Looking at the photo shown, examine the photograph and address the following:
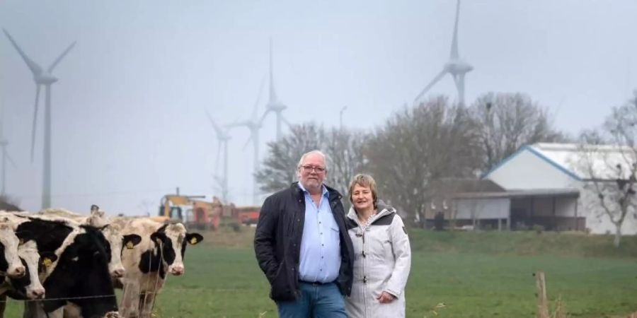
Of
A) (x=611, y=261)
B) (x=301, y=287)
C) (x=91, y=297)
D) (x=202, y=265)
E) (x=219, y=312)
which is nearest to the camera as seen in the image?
(x=301, y=287)

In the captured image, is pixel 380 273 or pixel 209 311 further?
pixel 209 311

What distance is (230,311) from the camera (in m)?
26.0

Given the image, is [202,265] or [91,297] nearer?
[91,297]

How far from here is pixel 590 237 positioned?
70.6m

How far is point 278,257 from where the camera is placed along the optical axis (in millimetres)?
9406

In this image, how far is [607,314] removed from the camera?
89.5ft

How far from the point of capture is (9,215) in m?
13.9

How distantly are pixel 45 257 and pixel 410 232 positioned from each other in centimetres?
6542

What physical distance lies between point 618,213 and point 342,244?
7120 centimetres

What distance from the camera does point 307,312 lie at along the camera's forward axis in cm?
945

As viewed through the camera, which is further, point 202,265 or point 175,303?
point 202,265

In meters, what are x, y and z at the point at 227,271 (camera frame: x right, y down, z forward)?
(-3.89, 4.83, 45.12)

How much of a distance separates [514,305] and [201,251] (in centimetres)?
3912

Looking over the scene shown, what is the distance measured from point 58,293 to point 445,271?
3725cm

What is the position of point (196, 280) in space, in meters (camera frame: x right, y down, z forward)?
(-4.57, 4.54, 39.44)

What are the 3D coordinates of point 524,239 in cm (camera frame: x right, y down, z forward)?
(1423, 554, 7269)

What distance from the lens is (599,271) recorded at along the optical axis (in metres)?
50.2

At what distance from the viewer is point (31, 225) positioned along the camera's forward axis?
13.4 metres

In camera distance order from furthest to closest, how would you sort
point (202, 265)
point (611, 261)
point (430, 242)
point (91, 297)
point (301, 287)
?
point (430, 242), point (611, 261), point (202, 265), point (91, 297), point (301, 287)

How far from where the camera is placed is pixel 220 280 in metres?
39.3

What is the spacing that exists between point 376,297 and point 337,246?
0.60 metres

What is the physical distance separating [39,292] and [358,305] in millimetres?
4367
